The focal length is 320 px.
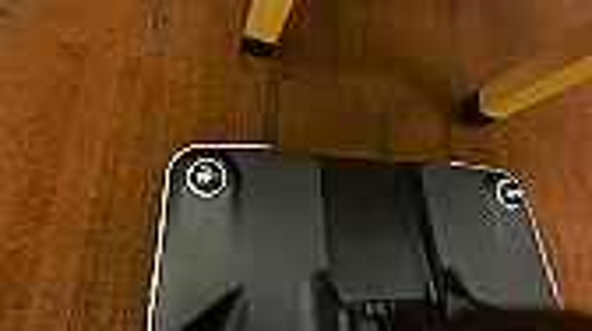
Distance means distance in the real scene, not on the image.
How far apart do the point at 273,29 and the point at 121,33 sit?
369 millimetres

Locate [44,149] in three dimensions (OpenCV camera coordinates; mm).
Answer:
(-524, -33, 665)

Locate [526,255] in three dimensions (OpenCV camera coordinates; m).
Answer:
(0.410, 0.160, 0.567)

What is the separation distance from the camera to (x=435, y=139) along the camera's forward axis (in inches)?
38.22

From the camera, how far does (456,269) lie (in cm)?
51.5

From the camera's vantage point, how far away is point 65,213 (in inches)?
25.22

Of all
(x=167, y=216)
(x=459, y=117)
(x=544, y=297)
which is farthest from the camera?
(x=459, y=117)

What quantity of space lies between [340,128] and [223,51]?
0.369m

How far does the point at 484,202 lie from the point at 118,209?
0.717 m

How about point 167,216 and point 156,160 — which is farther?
point 156,160

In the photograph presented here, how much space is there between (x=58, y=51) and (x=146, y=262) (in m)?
0.521

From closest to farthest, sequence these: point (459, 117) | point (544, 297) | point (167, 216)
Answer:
point (167, 216) → point (544, 297) → point (459, 117)

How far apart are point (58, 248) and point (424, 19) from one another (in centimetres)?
121.2

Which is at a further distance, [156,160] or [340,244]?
[156,160]

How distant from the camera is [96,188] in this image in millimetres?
669

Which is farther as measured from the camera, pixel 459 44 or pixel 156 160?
pixel 459 44

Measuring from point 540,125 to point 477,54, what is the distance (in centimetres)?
33.4

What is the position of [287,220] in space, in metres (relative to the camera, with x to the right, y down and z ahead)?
(-0.013, 0.080, 0.468)

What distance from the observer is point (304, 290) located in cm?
43.9

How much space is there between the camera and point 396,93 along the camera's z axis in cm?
97.1

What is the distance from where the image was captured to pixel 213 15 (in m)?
0.852

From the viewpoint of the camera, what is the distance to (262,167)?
48.5 centimetres

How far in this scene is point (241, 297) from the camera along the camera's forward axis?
0.122 meters
